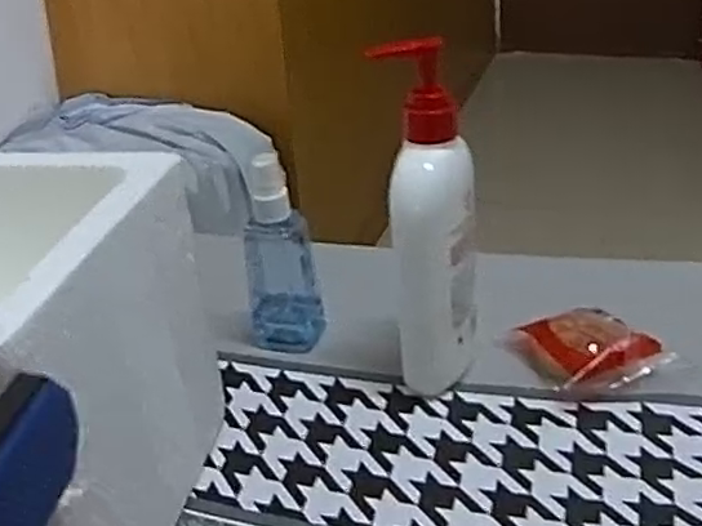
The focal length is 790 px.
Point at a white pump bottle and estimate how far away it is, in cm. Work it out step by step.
Pixel: (434, 257)
Edges: (389, 221), (475, 211)
Size in pixels = √((475 − 389)² + (221 − 211)²) = 87 px
Physical size ≈ 4.6 cm
Depth = focal length × physical size ÷ size in pixels = 790 × 4.6 ÷ 87 = 41.8 cm
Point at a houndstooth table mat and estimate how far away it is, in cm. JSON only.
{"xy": [528, 477], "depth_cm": 37.5}
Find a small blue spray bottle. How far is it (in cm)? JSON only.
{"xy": [283, 264], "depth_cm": 47.9}
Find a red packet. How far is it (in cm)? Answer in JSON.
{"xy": [587, 344], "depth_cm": 43.8}
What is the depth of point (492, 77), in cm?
363.2
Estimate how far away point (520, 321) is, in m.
0.508
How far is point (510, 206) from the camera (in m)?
2.378
